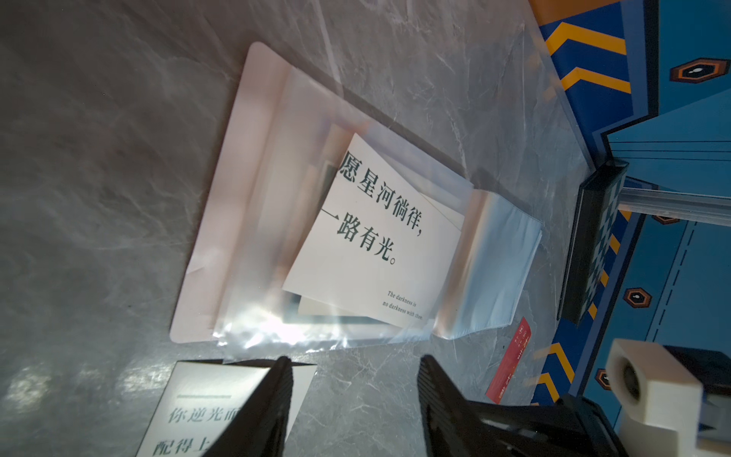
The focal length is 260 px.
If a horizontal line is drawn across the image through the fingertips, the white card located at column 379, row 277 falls above it.
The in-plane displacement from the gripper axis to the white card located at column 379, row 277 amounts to 15 millimetres to the right and 25 millimetres down.
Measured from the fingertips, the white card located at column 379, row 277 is 89 millimetres away.
